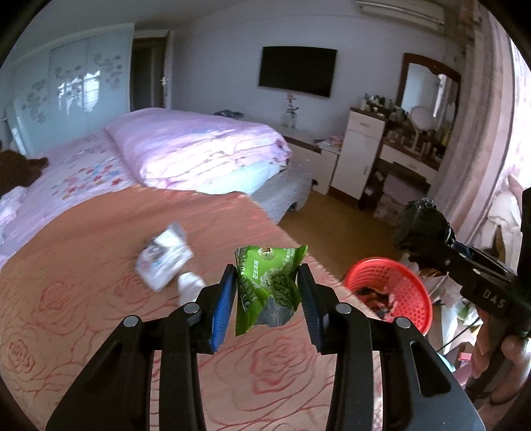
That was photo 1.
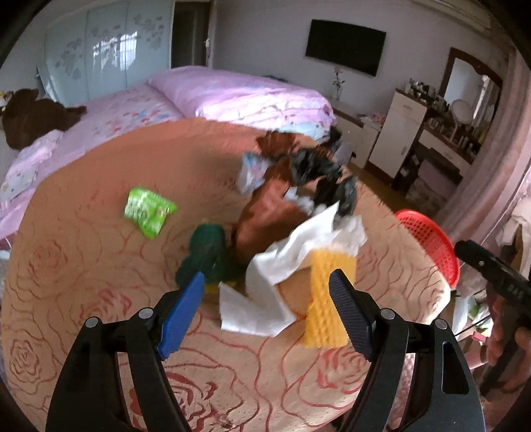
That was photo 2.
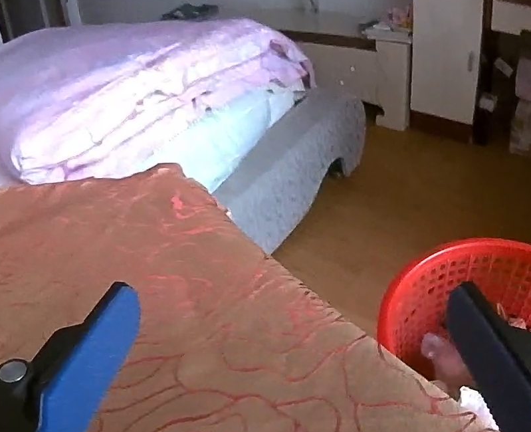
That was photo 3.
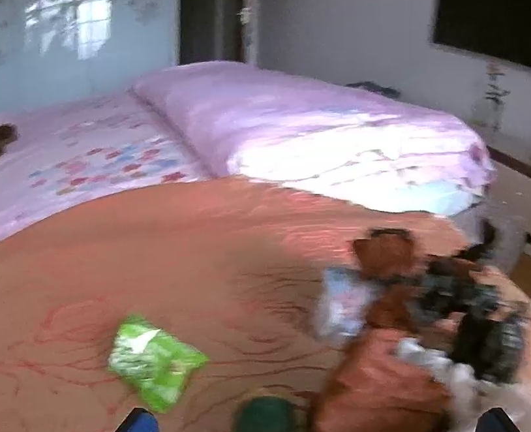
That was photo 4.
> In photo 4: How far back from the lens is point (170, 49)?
3391 mm.
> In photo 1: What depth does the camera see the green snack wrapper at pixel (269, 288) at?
102 mm.
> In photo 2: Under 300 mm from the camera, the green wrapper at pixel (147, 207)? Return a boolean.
True
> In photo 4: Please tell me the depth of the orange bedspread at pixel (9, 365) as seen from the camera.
231 mm.
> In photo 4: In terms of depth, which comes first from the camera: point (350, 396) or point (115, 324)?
Point (350, 396).
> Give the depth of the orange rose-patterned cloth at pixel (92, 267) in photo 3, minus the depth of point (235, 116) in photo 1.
-1901 mm.
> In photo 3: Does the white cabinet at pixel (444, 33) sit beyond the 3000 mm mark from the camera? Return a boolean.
False
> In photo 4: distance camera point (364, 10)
2688 mm.
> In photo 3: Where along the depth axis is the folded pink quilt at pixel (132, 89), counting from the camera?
805 mm.
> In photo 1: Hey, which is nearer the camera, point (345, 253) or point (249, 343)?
Point (249, 343).
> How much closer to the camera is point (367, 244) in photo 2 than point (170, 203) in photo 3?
150 mm.
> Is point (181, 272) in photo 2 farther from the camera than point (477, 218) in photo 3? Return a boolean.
False
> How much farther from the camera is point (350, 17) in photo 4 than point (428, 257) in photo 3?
2490 mm.
